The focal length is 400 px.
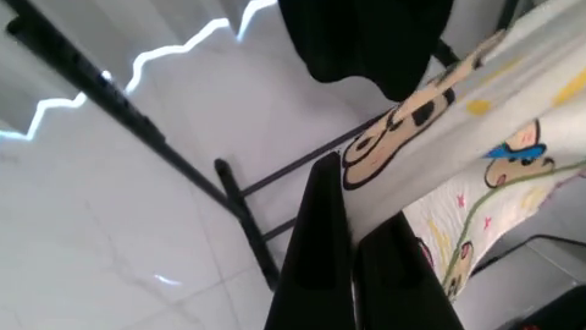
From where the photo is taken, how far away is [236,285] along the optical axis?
1.01 m

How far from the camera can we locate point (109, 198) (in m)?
1.18

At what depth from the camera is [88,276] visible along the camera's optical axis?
1093 mm

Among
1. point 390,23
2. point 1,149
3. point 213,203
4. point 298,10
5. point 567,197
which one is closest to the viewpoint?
point 390,23

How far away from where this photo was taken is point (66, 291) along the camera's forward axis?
1088mm

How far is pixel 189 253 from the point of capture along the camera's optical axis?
1067 mm

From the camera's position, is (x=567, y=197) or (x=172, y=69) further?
(x=172, y=69)

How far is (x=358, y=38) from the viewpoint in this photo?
66.5 centimetres

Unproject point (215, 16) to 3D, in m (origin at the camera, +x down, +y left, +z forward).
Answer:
(-0.484, 0.251, 1.316)

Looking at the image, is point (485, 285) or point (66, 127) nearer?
point (485, 285)

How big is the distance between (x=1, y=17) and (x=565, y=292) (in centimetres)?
138.9

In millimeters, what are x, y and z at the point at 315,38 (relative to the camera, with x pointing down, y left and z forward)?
(-225, -41, 713)

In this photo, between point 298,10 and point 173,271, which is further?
point 173,271

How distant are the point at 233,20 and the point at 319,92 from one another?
0.39 m

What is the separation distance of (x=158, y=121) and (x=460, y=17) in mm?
985

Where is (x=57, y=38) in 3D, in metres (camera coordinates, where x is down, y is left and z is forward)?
(-0.141, 0.261, 0.452)

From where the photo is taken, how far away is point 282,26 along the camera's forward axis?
1.32 metres

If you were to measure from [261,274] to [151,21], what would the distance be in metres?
0.84

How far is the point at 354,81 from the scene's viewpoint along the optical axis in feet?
3.90

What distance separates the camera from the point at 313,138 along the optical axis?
114.0cm

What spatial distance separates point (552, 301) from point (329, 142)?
25.84 inches

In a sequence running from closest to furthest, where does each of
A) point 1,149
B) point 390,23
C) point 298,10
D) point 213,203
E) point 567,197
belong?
point 390,23
point 298,10
point 567,197
point 213,203
point 1,149

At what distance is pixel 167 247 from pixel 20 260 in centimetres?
44.9
